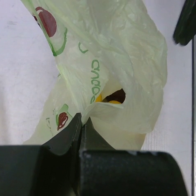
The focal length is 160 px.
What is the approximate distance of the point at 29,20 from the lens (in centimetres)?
41.3

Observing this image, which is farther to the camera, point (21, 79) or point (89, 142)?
point (21, 79)

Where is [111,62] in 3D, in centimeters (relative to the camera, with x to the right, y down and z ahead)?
(1.2, -3.3, 15.0)

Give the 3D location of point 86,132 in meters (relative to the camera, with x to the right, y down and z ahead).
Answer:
(-0.007, 0.021, 0.099)

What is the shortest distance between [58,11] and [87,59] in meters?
0.049

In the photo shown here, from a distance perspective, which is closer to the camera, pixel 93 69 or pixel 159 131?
pixel 93 69

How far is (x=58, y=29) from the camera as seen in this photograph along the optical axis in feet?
0.486

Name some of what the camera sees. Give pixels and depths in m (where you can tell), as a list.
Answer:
- yellow fake fruit [116,102]
- bag [125,61]: 0.155 m

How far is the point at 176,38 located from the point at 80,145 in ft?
0.283

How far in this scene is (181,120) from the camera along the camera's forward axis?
33.5 centimetres

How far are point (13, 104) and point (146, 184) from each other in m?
0.399

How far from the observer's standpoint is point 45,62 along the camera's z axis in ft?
1.262

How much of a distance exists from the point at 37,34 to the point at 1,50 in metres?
0.105

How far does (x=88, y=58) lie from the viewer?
149 millimetres

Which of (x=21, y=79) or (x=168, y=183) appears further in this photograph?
(x=21, y=79)

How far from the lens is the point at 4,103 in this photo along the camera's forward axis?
0.371m

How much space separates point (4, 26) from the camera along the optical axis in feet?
1.368

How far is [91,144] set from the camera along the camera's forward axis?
0.262 ft
